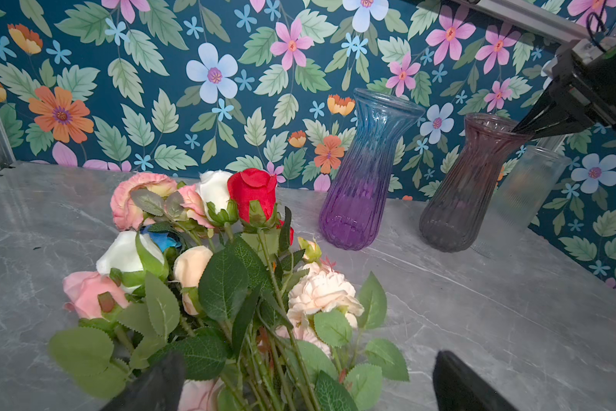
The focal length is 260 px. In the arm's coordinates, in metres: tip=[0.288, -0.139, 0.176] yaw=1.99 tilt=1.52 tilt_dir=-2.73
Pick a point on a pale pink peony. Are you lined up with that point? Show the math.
Pale pink peony: at (127, 214)
Spot straight below the gripper: below the picture
Error right in the picture ≈ -0.179 m
Error up in the picture ≈ 0.188 m
Picture right, in the arm's axes = (cos(yaw), sin(yaw)) = (cos(1.99), sin(1.99)) = (-0.407, 0.913)
Picture up, in the arm's axes = (-sin(yaw), cos(yaw)) = (-0.913, -0.407)
Move = error right · picture right + error up · picture up = -0.179 · (-0.407, 0.913) + 0.188 · (-0.913, -0.407) = (-0.099, -0.240) m
Target = tip + move = (0.288, -0.139) + (-0.099, -0.240) = (0.189, -0.379) m
Length of the move = √((-0.099)² + (-0.240)²) = 0.260 m
Lined up (within 0.02 m)? 0.260 ≥ 0.02, so no
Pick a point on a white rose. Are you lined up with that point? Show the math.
White rose: at (214, 179)
Spot straight below the gripper: below the picture
Error right in the picture ≈ -0.097 m
Error up in the picture ≈ 0.212 m
Picture right, in the arm's axes = (cos(yaw), sin(yaw)) = (cos(1.99), sin(1.99)) = (-0.407, 0.913)
Picture up, in the arm's axes = (-sin(yaw), cos(yaw)) = (-0.913, -0.407)
Move = error right · picture right + error up · picture up = -0.097 · (-0.407, 0.913) + 0.212 · (-0.913, -0.407) = (-0.154, -0.175) m
Target = tip + move = (0.288, -0.139) + (-0.154, -0.175) = (0.134, -0.314) m
Length of the move = √((-0.154)² + (-0.175)²) = 0.233 m
Lined up (within 0.02 m)? 0.233 ≥ 0.02, so no
